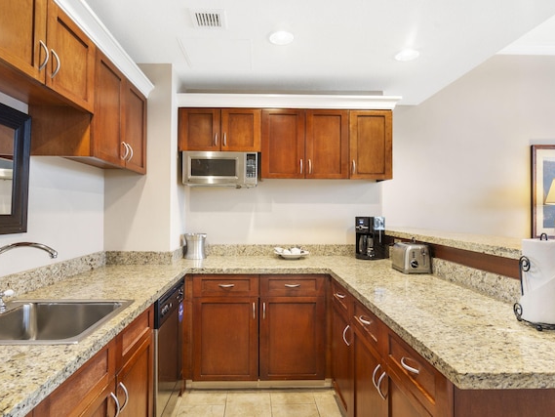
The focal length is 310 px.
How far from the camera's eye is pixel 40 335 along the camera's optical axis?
1389 millimetres

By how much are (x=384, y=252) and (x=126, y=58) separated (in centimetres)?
247

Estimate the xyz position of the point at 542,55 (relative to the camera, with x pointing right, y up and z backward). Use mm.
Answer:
(3001, 1735, -3609)

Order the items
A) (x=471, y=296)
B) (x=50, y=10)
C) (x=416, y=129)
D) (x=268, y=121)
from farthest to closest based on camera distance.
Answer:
(x=416, y=129)
(x=268, y=121)
(x=471, y=296)
(x=50, y=10)

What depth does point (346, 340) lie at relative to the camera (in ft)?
6.21

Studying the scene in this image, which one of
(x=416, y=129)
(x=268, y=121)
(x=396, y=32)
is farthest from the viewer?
(x=416, y=129)

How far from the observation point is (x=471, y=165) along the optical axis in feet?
11.4

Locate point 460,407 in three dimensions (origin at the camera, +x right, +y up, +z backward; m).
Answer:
(0.50, -0.54, -0.86)

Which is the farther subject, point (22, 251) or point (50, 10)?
point (22, 251)

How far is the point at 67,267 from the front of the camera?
6.38 ft

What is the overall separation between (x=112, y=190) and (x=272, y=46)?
164cm

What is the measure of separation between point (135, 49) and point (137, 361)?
81.1 inches

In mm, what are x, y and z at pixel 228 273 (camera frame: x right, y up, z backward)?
(-365, -487, -2309)

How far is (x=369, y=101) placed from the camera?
273cm

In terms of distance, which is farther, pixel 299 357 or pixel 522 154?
pixel 522 154

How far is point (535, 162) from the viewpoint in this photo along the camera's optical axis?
352 cm

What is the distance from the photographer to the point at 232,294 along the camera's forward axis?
2322 millimetres

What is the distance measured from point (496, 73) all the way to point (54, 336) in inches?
182

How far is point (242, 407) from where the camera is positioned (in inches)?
84.9

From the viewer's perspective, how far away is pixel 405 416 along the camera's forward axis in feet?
3.77

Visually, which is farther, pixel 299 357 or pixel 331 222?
pixel 331 222

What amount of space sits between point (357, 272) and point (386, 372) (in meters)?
0.90

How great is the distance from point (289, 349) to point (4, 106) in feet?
7.35
